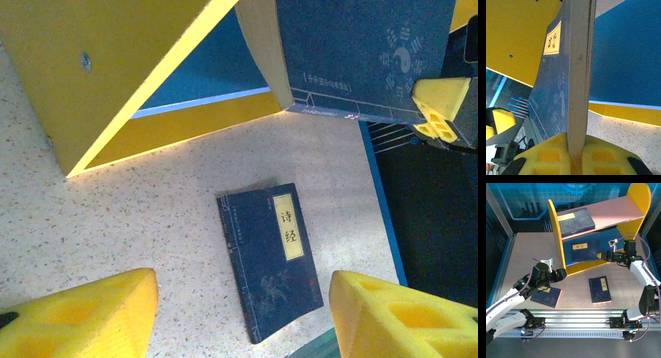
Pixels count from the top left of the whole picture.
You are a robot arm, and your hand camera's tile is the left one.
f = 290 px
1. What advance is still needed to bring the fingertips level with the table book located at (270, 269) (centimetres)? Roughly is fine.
About 22 cm.
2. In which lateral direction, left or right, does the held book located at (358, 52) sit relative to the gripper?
Right, judging by the image.
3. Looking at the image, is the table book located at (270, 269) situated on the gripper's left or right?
My answer: right.
